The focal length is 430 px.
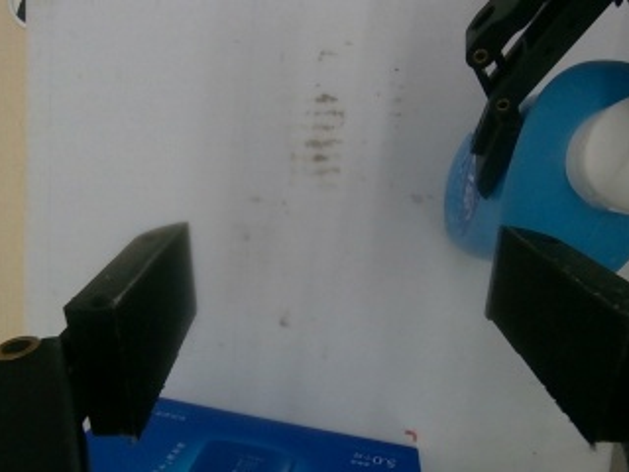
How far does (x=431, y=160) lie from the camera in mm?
323

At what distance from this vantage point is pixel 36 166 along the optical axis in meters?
0.370

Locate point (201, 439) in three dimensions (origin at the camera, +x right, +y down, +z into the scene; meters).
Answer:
(-0.086, 0.154, 0.319)

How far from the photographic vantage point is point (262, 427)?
346 millimetres

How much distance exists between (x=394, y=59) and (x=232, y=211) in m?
0.170

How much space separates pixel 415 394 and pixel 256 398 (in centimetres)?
13.2

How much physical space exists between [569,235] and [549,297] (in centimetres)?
8.0

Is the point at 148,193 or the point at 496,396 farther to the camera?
the point at 148,193

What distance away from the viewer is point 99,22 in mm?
349

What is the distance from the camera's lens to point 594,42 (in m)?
0.300

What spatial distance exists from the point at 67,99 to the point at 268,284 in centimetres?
23.6

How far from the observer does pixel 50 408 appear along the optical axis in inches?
2.12

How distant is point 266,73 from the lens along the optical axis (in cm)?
33.4

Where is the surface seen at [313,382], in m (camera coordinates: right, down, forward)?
(-0.001, 0.121, 0.352)

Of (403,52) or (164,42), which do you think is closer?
(403,52)

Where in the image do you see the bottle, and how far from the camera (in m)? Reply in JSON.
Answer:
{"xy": [541, 187], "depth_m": 0.149}

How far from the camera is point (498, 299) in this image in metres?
0.100
